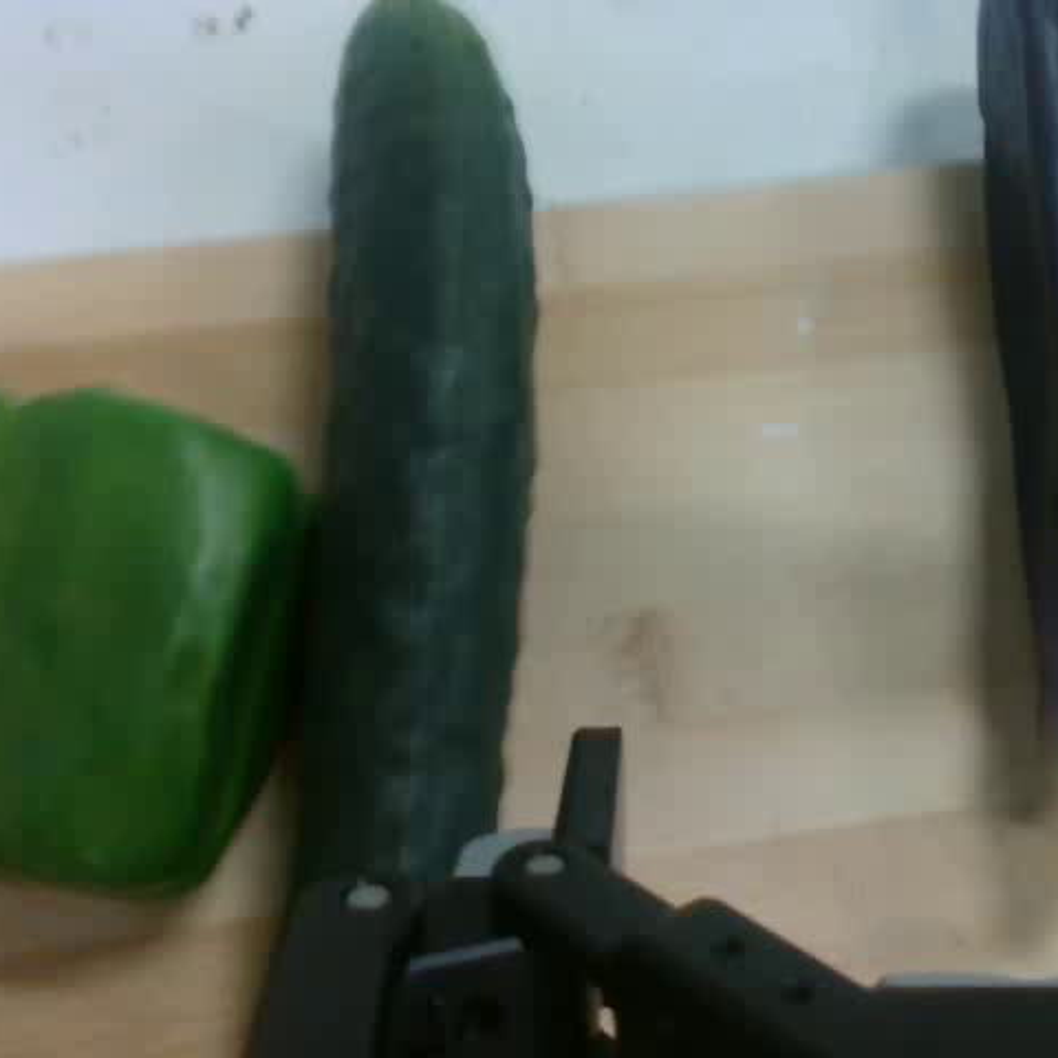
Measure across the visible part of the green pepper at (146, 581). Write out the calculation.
Real span ≈ 7.6 cm
Endpoints: (146, 406), (146, 893)
Span in the image = 893 − 406 = 487 px
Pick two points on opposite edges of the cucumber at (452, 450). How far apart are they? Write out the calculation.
Real span ≈ 3.7 cm
Endpoints: (324, 443), (535, 456)
Span in the image = √((535 − 324)² + (456 − 443)²) = 211 px
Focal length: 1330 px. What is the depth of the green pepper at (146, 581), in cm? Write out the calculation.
Depth = focal length × real span / span in the image = 1330 × 7.6 / 487 = 20.8 cm
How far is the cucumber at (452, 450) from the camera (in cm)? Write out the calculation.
Depth = focal length × real span / span in the image = 1330 × 3.7 / 211 = 23.3 cm
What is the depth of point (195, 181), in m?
0.298
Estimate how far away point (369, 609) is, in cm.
21.9
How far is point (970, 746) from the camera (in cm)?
26.0
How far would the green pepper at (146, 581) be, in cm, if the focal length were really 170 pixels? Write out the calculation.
Depth = focal length × real span / span in the image = 170 × 7.6 / 487 = 2.7 cm
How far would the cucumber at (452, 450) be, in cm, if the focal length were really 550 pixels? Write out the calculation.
Depth = focal length × real span / span in the image = 550 × 3.7 / 211 = 9.6 cm
